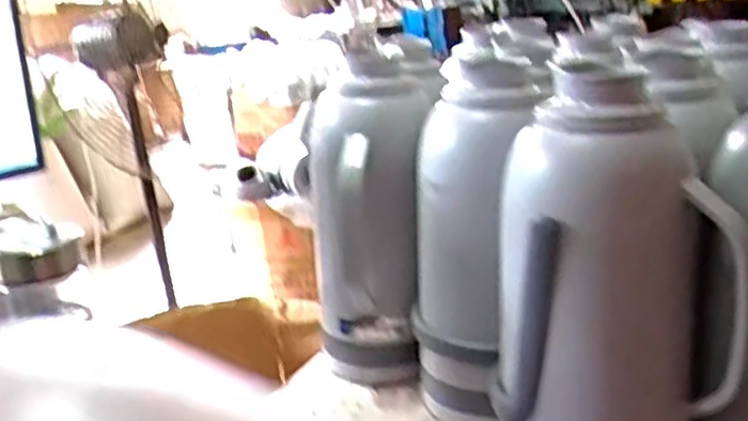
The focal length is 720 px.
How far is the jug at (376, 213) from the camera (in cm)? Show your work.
Edges: (374, 39), (356, 383)
Actual span: about 41.2 cm
Span in the image = sqrt((374 - 356)^2 + (383 - 39)^2) = 344 px
Depth = focal length * actual span / span in the image = 720 * 41.2 / 344 = 86.2 cm
